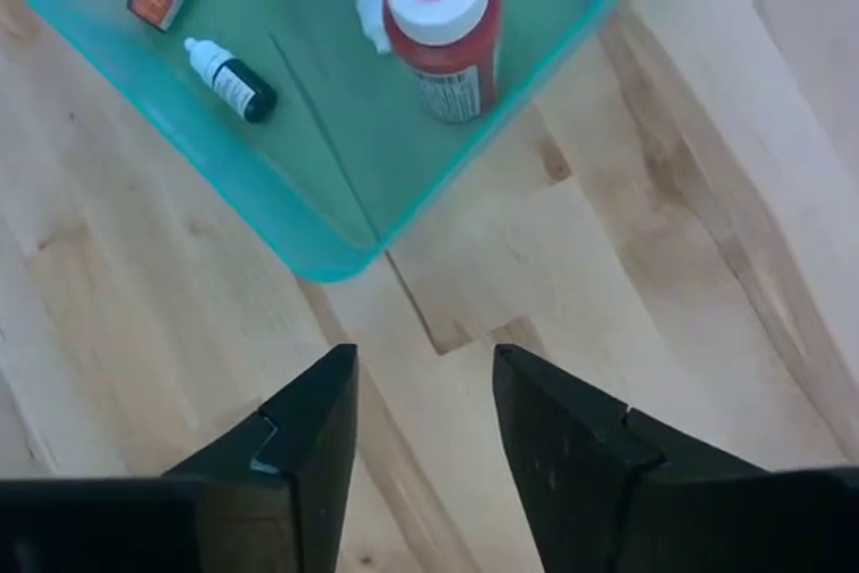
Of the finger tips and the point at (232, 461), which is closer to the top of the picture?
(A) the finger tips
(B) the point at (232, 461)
A

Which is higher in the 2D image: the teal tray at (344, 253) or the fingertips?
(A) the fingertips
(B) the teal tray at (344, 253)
B

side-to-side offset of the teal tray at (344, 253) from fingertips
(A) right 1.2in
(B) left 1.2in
B

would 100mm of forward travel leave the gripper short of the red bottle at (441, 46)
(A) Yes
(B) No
B

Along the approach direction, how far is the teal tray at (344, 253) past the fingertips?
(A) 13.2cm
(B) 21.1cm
A

